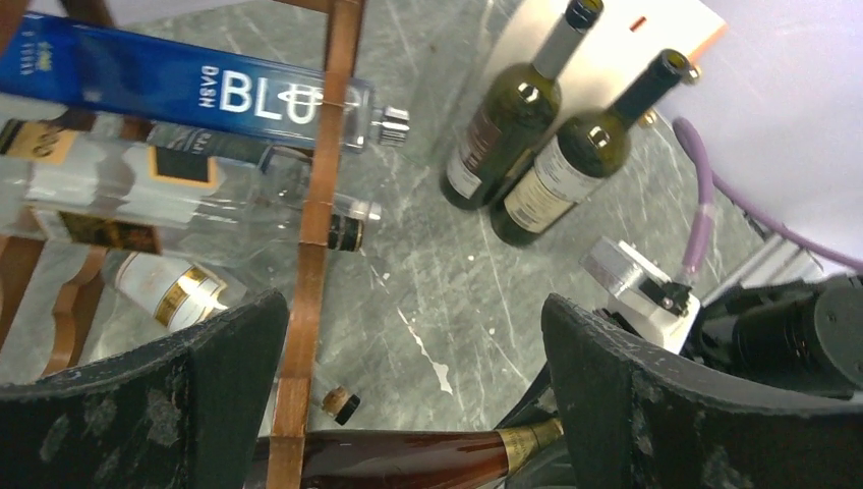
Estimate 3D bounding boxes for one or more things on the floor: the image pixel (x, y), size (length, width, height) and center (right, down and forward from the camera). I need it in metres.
dark green wine bottle: [590, 147]; [0.065, 0.050, 0.290]; [0.139, -0.075, 0.461] m

